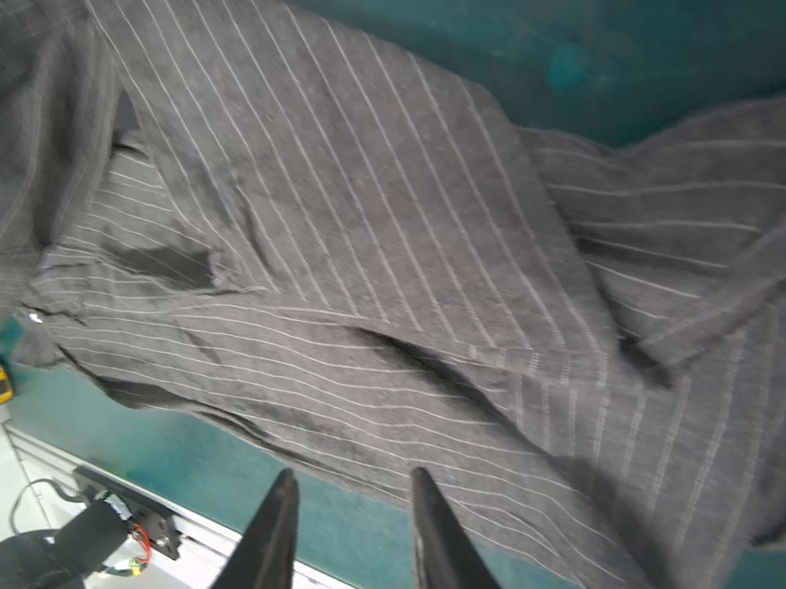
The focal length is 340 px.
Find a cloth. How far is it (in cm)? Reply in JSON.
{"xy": [351, 269], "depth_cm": 17.5}
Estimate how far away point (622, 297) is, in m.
0.138
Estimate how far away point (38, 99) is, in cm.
21.0
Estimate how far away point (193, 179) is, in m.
0.206
